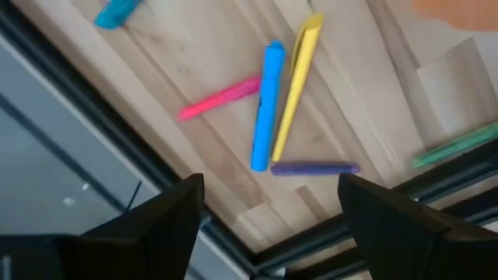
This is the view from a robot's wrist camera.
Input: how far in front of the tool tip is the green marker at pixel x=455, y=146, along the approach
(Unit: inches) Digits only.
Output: 4.9
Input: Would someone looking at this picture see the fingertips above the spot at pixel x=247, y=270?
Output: yes
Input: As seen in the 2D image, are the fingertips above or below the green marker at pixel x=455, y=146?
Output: below
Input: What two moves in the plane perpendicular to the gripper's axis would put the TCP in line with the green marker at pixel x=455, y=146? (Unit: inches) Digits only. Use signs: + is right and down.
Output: [+7.2, +1.1]
